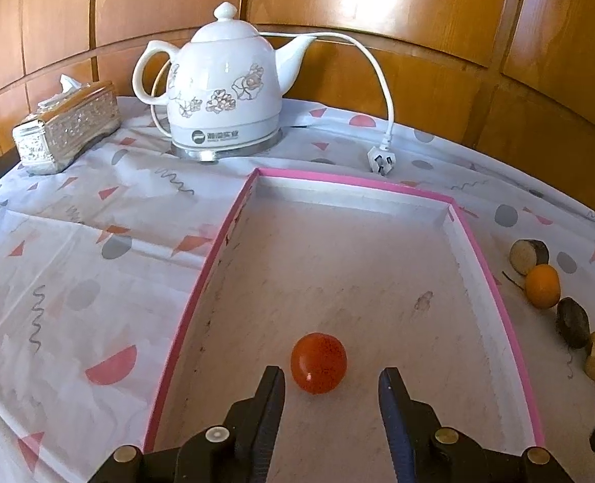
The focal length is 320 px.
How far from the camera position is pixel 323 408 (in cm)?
14.4

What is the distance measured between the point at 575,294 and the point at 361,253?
253 mm

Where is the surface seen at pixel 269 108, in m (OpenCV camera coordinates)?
(-0.037, -0.164, 0.361)

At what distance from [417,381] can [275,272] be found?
0.389ft

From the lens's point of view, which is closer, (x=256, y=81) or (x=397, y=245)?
(x=397, y=245)

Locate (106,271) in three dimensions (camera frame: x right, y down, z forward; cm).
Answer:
(-15.3, 1.7, 21.7)

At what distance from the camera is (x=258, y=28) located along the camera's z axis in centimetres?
42.0

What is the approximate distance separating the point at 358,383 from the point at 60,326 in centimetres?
20.9

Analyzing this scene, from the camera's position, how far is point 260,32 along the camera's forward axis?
0.420m

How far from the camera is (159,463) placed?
63 mm

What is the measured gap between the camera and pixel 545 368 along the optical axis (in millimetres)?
167

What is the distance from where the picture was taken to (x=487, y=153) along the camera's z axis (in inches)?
16.58

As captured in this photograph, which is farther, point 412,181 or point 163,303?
point 412,181

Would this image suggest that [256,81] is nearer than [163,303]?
No

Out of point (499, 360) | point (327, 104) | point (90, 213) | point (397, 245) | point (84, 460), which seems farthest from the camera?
point (327, 104)

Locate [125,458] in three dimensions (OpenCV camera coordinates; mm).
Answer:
(-48, 54, 59)

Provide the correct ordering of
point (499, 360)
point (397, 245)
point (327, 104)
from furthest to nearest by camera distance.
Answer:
point (327, 104)
point (397, 245)
point (499, 360)

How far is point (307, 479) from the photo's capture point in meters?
0.115

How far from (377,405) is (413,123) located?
16.61 inches

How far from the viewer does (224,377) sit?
15.5 centimetres

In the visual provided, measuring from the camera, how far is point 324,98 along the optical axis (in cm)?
46.0

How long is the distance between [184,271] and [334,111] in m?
0.328

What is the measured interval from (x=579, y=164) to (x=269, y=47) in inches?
19.86
